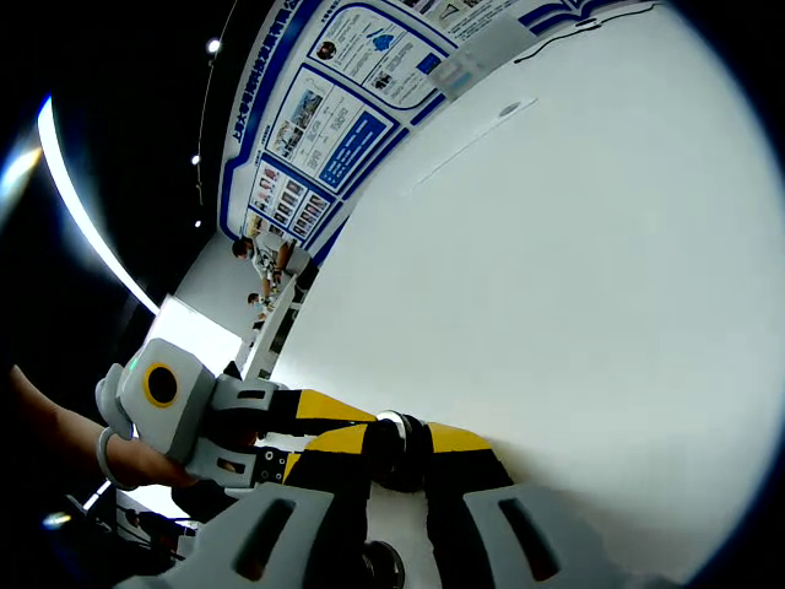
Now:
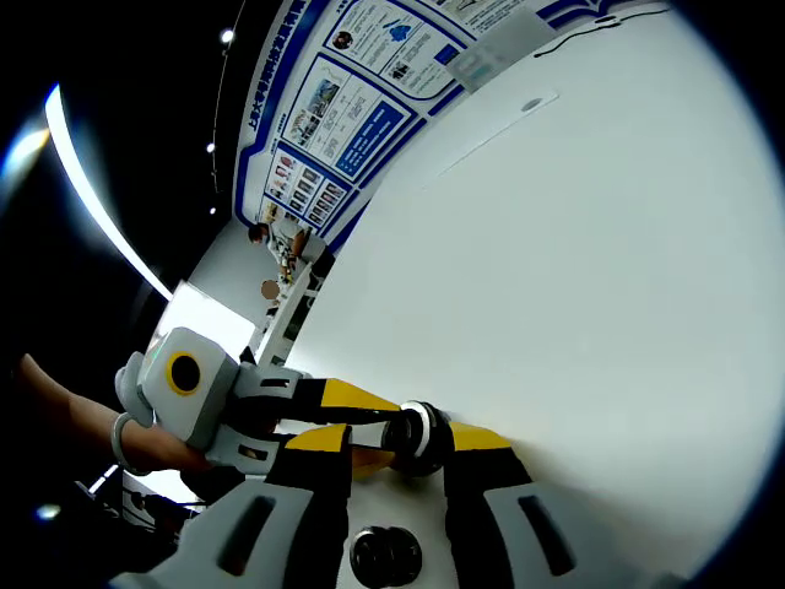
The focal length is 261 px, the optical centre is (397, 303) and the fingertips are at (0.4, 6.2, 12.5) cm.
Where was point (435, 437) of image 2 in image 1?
[410, 445]
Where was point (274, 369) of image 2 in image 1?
[252, 382]
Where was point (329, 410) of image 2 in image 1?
[304, 421]
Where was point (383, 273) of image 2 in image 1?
[363, 283]
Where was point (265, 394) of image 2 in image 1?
[242, 406]
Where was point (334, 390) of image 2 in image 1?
[309, 401]
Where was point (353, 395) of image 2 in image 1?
[328, 406]
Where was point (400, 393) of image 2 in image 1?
[376, 402]
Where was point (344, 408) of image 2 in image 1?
[318, 419]
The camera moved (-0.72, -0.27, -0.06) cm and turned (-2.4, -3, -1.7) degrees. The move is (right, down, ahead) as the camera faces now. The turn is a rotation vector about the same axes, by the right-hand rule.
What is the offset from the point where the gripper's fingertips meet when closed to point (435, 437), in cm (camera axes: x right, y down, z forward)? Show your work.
In image 1: (410, 445)
Lens distortion: too large to triangulate
Estimated depth ~ 11.5 cm
Right of the camera ~ 1.9 cm
Down from the camera ~ 6.6 cm
From the fingertips = (right, down, depth) - fingertips = (1.9, 6.6, 11.5) - (0.4, 6.2, 12.5) = (1.5, 0.4, -1.0) cm
Between the fingers? yes
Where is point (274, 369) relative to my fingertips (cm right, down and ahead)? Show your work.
In image 1: (252, 382)
Lens distortion: too large to triangulate
Estimated depth ~ 16.3 cm
Right of the camera ~ -8.6 cm
Down from the camera ~ 4.6 cm
From the fingertips = (right, down, depth) - fingertips = (-8.6, 4.6, 16.3) - (0.4, 6.2, 12.5) = (-9.0, -1.6, 3.8) cm
Between the fingers? no
